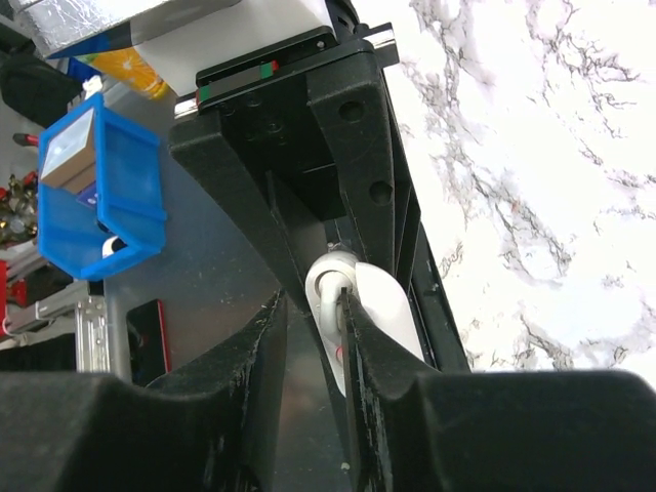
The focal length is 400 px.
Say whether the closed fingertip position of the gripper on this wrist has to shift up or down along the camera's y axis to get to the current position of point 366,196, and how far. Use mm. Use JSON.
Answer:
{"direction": "up", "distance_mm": 38}

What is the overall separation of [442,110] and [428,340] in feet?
0.83

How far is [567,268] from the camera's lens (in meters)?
0.37

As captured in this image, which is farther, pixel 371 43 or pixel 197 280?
pixel 197 280

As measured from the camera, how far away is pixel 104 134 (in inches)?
22.53

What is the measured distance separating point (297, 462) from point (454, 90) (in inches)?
17.95

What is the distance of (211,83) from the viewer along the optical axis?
0.13m

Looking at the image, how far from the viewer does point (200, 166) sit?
13.7cm

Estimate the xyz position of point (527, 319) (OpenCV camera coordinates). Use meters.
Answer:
(0.184, 0.067, 0.374)

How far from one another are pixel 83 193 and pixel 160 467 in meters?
0.71

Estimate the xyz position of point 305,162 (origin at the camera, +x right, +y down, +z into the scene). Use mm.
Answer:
(-10, -35, 165)

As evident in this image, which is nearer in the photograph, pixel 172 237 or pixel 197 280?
pixel 197 280

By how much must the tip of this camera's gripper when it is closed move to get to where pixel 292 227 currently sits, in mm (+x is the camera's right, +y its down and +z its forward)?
(-10, -28, 16)

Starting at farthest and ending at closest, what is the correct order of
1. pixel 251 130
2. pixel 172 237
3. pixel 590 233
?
pixel 172 237, pixel 590 233, pixel 251 130

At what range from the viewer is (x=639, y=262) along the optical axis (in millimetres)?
340

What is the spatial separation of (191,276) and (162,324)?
87 mm

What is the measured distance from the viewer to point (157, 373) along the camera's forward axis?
585 mm

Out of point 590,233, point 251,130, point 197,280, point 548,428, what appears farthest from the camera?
point 197,280

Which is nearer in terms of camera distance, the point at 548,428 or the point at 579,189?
the point at 548,428

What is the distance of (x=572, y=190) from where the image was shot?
0.37 m

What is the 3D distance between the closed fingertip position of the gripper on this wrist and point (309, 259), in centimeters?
2.9

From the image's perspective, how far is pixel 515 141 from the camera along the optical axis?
15.99 inches

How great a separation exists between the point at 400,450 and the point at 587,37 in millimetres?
479

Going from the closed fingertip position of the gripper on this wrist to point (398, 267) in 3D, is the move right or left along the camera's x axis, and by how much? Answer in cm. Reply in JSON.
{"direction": "right", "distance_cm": 3.8}

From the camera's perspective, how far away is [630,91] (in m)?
0.36

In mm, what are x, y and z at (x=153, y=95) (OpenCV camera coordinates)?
(-305, -261, 686)

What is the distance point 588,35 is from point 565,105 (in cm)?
7.3
